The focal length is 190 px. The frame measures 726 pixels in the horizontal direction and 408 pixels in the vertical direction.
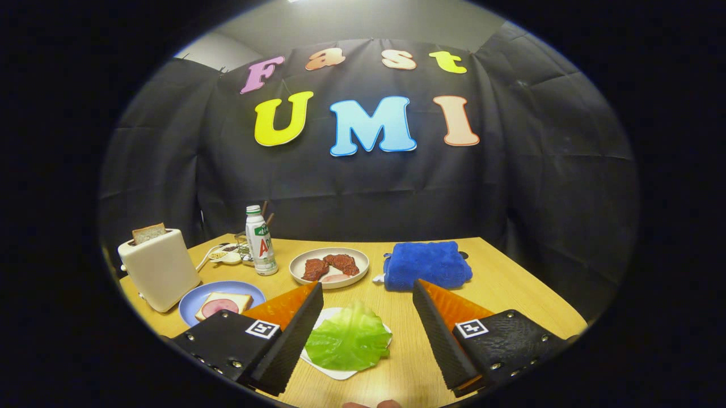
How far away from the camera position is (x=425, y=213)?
2.492 ft

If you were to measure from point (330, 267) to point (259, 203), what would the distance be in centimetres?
56.7

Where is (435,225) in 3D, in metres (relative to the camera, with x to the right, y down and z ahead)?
(0.289, 0.068, 0.764)

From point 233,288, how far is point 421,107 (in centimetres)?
98.0

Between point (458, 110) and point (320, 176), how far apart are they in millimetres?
723

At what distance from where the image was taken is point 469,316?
78 millimetres

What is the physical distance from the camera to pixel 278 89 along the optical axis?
0.708 m

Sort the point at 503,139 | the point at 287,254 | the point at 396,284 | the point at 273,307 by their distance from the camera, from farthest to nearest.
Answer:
the point at 503,139, the point at 287,254, the point at 396,284, the point at 273,307

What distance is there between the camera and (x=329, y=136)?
739 millimetres

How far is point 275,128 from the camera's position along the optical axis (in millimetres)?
739

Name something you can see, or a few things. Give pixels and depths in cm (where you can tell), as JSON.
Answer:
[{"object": "plain pale grey wall", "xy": [363, 20]}, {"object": "bright ceiling light", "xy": [294, 0]}, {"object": "black cloth wall", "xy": [363, 187], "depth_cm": 76.5}]

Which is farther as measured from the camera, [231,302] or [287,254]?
[287,254]

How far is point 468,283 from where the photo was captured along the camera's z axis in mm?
362

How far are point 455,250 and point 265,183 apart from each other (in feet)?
2.719

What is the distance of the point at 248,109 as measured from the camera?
0.715 m

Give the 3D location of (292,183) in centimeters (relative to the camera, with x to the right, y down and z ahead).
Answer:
(-34.2, -14.2, 77.5)

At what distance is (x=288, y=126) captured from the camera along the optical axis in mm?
737

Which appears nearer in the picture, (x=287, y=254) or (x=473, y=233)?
(x=287, y=254)
